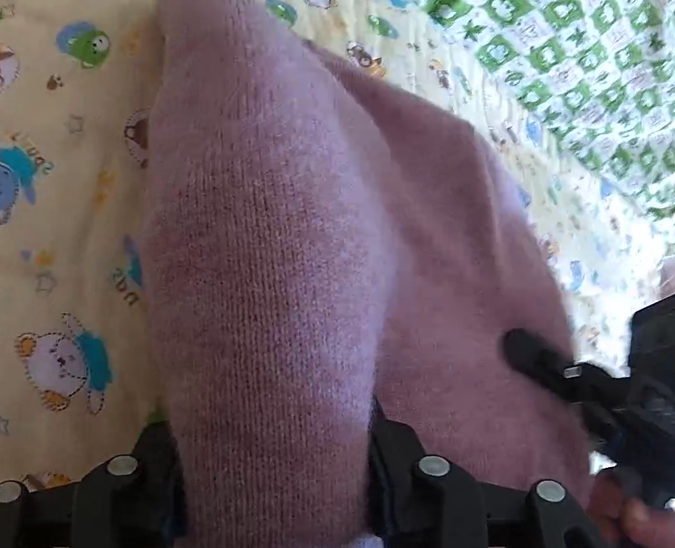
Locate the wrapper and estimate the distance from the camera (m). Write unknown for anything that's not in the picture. unknown
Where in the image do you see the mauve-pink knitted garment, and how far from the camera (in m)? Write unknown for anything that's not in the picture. [260, 213], 0.10 metres
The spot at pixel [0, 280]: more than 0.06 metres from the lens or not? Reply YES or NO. YES.
